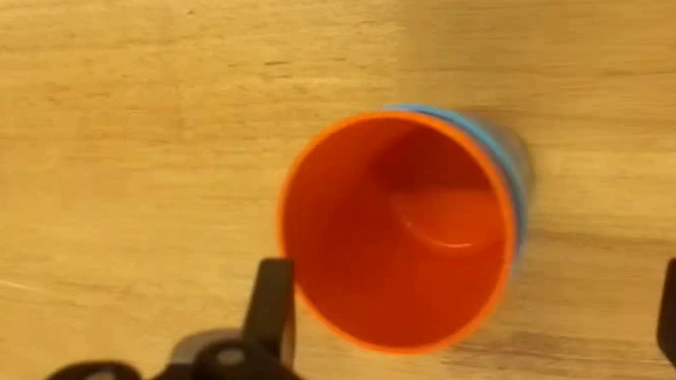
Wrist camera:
Estimate how far the surface at (52,93) lies from the orange cup seen at (400,230) in the physical scene. 19.6 cm
camera-to-surface at (61,193) minus camera-to-surface at (372,279)? 10.5 cm
What distance is the orange cup seen at (400,230) from the camera at? 31.9 cm
